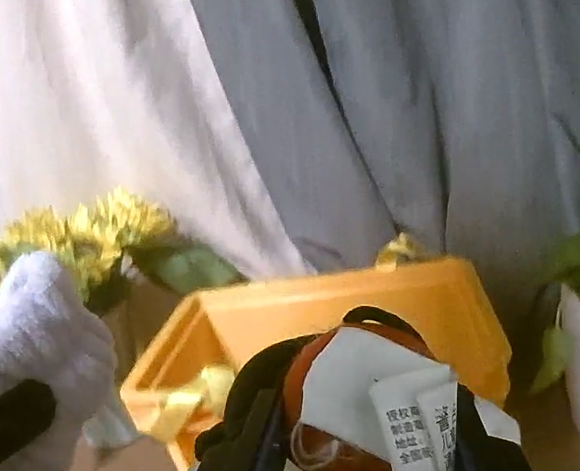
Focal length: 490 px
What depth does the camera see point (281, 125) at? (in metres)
0.476 m
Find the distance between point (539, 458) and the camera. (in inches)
14.0 in
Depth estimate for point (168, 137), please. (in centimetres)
51.4 cm
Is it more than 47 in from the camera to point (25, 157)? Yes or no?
no
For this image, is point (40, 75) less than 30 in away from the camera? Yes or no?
yes
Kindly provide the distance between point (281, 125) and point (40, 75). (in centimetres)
31.6 cm
